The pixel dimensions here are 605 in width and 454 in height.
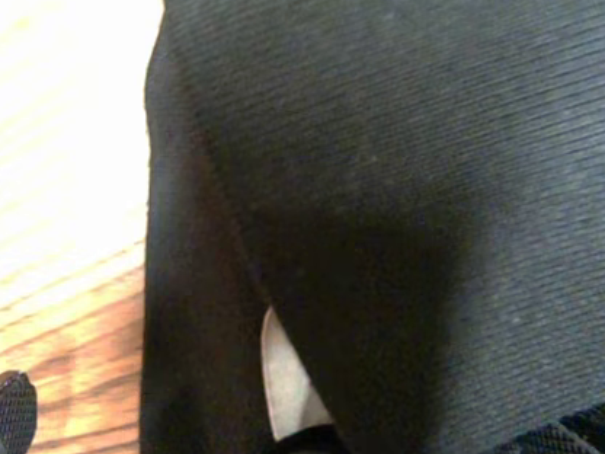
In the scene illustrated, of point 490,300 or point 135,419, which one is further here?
point 135,419

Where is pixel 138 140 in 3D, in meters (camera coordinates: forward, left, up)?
(0.111, 0.039, 0.021)

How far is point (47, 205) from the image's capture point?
112 millimetres

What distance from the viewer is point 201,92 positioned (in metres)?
0.102

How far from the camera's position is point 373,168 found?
99 millimetres

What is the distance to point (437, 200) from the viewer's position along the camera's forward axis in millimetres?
97

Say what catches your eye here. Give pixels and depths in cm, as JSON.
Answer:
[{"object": "white tag", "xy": [288, 384], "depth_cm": 10.2}, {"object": "black fabric", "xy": [453, 188], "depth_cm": 9.6}]

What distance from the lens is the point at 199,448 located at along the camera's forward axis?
0.111 meters

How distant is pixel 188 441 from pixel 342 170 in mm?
74

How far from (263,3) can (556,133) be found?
6.4 cm

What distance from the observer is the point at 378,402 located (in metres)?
0.095

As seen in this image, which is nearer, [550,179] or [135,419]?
[550,179]

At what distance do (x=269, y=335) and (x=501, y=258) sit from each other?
4.9 centimetres

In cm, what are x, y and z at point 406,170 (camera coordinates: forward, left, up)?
(9.8, -2.1, 1.1)

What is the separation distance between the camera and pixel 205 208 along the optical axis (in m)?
0.107

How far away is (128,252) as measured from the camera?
0.113m

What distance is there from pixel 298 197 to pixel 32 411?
71 millimetres
